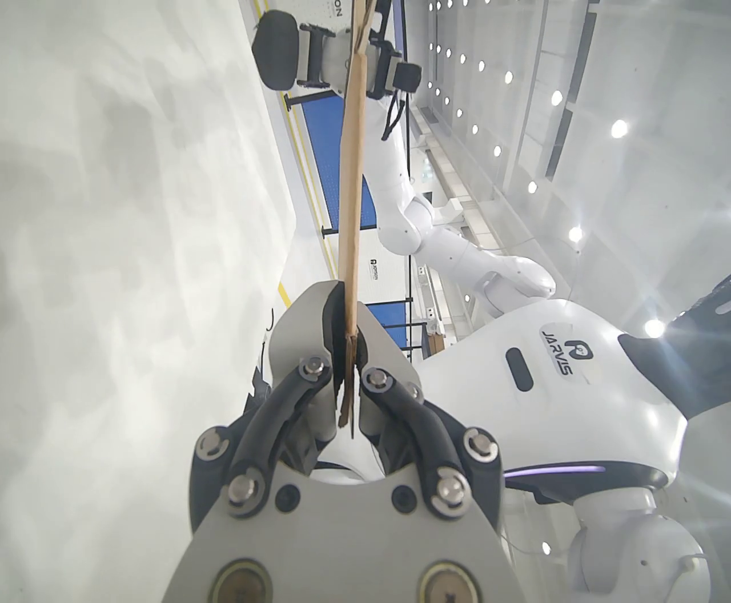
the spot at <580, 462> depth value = 12.4 in.
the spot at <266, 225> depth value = 20.9 in.
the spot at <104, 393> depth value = 7.5 in.
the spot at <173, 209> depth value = 11.0 in.
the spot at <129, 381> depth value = 8.4 in.
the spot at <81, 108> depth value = 7.1 in.
